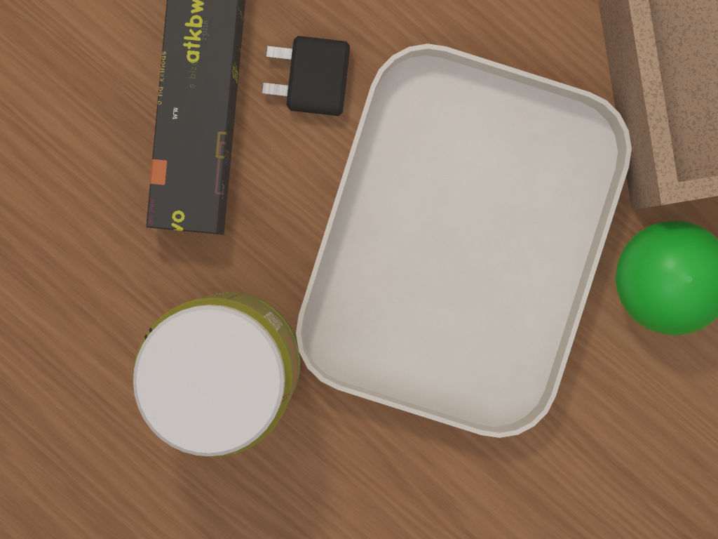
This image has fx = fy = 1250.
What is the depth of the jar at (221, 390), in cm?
65.7
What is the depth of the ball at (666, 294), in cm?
71.4
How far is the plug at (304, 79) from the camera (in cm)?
74.3
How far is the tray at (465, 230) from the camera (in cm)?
73.1
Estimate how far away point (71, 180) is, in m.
0.760
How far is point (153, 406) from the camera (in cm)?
64.1
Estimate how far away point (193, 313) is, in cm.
64.0
